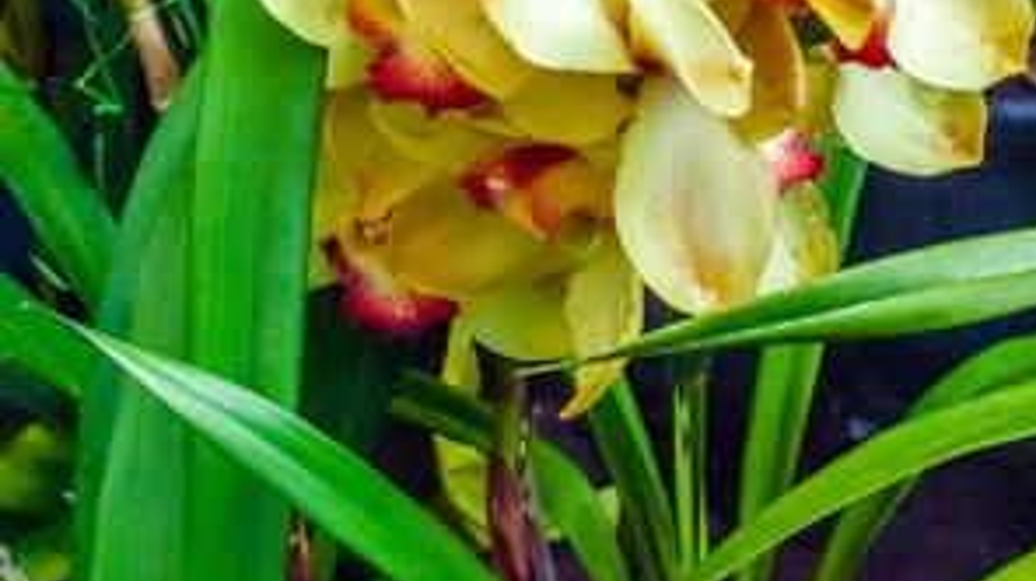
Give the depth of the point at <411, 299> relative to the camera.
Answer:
79.4 centimetres
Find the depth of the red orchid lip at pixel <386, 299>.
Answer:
79.4 centimetres
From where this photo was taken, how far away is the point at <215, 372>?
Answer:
74.7 centimetres
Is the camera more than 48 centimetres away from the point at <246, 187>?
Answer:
Yes
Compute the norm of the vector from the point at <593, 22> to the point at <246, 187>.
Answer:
10.9 centimetres
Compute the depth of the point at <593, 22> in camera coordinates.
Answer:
71.0 centimetres
